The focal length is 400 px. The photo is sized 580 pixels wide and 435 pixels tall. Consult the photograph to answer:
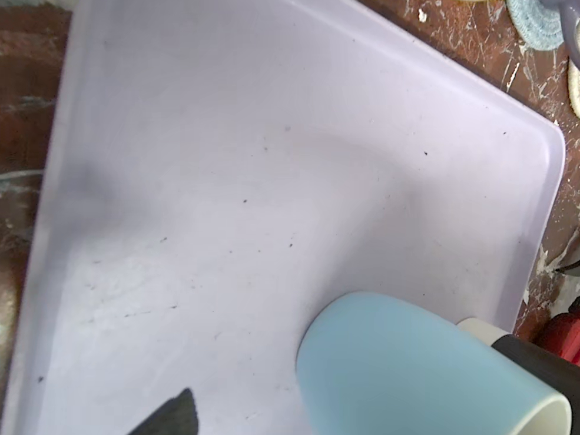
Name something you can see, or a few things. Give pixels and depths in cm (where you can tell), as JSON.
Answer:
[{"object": "lilac tray", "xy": [280, 148], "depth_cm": 16.5}, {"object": "red spray bottle", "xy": [572, 336], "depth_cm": 34.1}, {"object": "light blue cup", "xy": [421, 422]}]

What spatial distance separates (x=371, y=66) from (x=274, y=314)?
11.4 cm

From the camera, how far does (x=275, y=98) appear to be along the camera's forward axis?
157 mm

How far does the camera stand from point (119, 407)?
0.168 meters

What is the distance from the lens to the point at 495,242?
0.884 feet

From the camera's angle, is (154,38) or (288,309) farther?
(288,309)

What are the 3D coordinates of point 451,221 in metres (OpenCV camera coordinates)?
(0.103, 0.003, 0.237)

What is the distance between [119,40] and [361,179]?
10.8cm

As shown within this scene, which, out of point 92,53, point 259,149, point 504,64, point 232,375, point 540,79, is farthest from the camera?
point 540,79

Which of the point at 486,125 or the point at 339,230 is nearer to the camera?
the point at 339,230

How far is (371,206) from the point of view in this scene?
7.83 inches

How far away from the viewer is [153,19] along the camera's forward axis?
13.2cm

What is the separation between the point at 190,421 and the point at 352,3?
0.450 feet

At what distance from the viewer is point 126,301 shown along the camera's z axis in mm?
156

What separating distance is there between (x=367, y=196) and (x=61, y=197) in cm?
12.0

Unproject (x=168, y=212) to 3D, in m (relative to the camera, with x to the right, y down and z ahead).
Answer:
(-0.040, -0.002, 0.153)

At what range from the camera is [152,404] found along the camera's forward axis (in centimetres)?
17.4

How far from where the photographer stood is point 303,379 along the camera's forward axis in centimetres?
19.4
